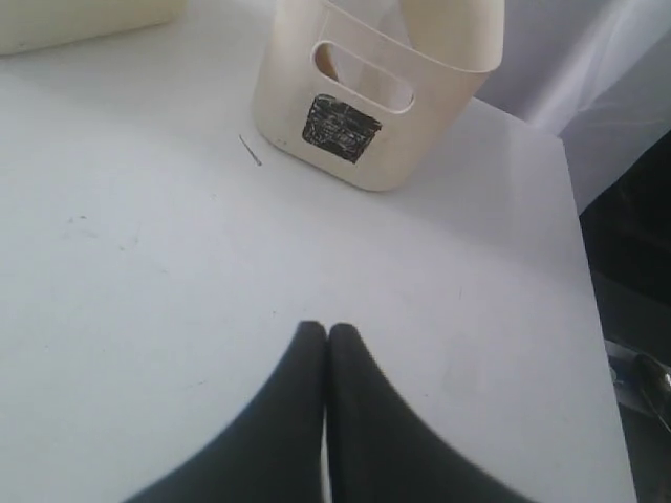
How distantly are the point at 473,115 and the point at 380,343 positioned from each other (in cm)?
40.7

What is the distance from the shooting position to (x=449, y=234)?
1.638 ft

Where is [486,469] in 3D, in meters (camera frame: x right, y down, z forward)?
(0.102, 0.160, 0.346)

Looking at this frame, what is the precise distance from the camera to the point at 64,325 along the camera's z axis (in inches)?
12.25

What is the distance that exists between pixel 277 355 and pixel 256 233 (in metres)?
0.108

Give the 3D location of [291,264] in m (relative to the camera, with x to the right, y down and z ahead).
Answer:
(-0.033, 0.027, 0.404)

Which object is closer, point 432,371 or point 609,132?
point 432,371

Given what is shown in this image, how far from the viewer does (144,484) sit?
10.62 inches

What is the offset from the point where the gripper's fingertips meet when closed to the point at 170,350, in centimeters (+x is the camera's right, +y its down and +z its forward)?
(-10.3, 4.2, 20.3)

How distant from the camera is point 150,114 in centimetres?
46.1

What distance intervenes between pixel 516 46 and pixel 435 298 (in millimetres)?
429

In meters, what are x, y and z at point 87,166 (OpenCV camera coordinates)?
(-0.188, -0.048, 0.397)

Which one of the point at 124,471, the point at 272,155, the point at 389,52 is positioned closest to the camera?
the point at 124,471

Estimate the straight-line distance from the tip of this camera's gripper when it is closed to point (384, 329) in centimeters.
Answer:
27.9

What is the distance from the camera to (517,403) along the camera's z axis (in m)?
0.392

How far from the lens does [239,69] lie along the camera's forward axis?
56.0 centimetres

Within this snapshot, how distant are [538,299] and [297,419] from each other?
448 millimetres

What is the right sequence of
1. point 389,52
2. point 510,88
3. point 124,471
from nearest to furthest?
1. point 124,471
2. point 389,52
3. point 510,88

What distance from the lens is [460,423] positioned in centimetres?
36.2

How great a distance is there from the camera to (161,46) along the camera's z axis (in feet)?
1.751

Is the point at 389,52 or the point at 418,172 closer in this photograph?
the point at 389,52

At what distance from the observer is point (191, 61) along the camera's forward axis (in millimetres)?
537

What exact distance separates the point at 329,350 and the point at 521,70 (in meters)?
0.715

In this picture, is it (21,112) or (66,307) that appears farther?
(21,112)

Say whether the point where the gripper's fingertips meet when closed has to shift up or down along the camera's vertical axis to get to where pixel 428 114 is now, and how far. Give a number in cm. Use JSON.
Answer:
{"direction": "up", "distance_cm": 12.3}

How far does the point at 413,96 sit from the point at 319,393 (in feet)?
1.090

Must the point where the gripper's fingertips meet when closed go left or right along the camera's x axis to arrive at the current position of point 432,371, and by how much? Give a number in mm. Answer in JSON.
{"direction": "right", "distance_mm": 71}
